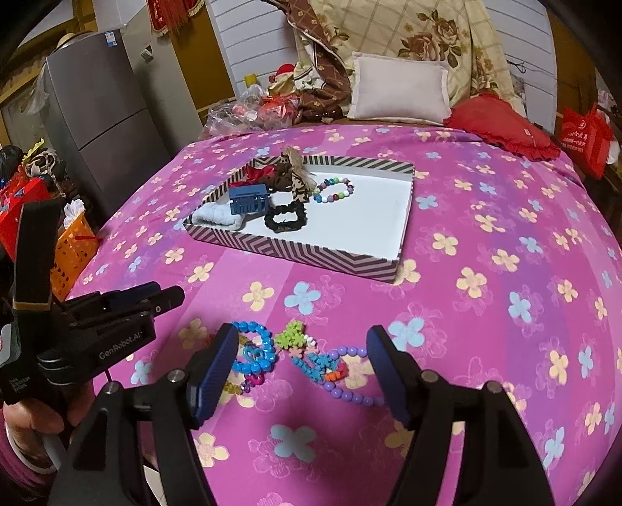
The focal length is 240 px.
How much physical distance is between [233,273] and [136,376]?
7.54 inches

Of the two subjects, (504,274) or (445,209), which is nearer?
(504,274)

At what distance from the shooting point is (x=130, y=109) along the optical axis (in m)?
0.910

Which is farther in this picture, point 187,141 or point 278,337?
point 187,141

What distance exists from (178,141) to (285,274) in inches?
71.44

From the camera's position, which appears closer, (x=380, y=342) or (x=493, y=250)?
(x=380, y=342)

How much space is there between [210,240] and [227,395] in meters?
0.236

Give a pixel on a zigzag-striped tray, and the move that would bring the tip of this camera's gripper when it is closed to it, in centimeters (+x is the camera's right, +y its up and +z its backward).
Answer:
(296, 252), offset (-0.6, 5.3, -14.4)

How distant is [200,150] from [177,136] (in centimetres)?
106.1

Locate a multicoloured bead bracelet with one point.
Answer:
[334, 191]

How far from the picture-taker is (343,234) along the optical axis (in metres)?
0.305

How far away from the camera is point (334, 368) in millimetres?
189

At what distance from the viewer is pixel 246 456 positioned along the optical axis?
0.501 feet

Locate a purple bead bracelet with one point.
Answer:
(346, 374)

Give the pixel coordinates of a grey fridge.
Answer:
(97, 117)

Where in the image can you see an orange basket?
(74, 249)

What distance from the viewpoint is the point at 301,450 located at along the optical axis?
0.496 ft

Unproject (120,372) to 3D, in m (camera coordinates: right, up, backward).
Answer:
(-0.242, -0.143, -0.229)

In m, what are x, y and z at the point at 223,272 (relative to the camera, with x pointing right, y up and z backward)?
(-0.104, -0.008, -0.311)

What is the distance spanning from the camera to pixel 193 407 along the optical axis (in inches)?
2.55

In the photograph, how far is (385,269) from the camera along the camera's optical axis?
22.8 centimetres

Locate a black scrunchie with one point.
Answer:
[286, 216]

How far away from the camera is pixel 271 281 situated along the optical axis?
281 millimetres
